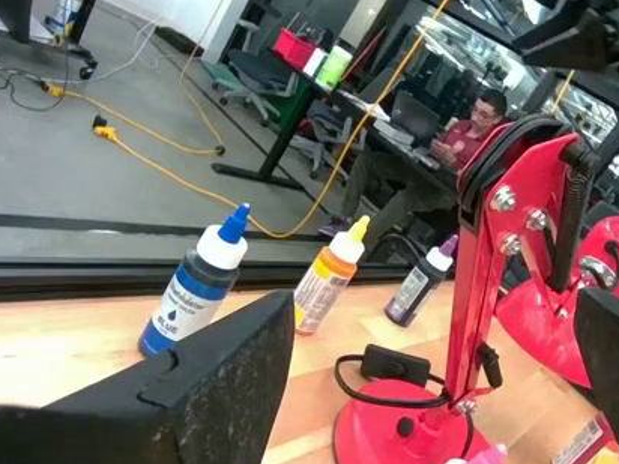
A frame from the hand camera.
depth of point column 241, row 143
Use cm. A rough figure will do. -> 343
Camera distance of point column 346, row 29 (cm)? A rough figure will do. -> 370
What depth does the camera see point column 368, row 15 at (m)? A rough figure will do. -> 3.62
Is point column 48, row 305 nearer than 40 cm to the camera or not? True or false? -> True
